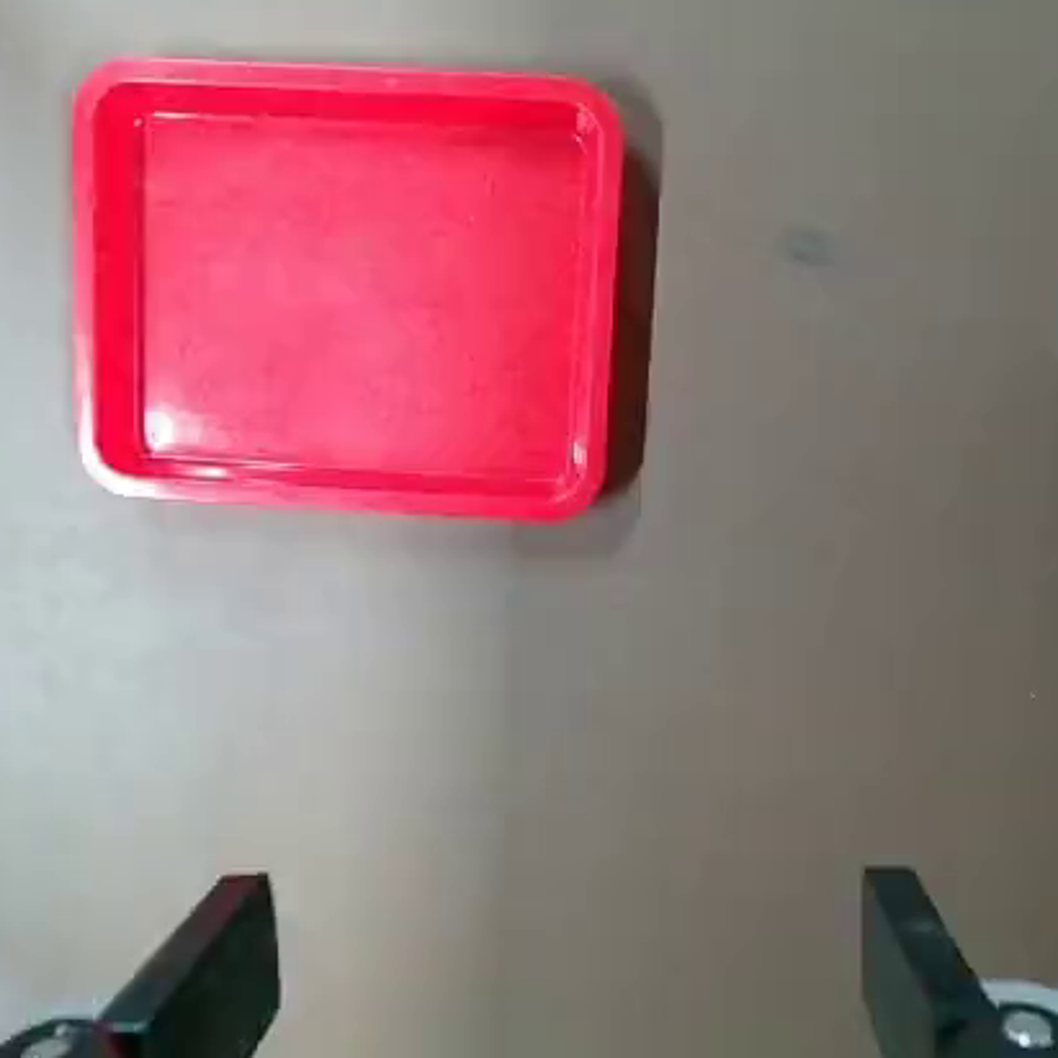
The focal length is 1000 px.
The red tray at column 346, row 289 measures 35.4 cm across.
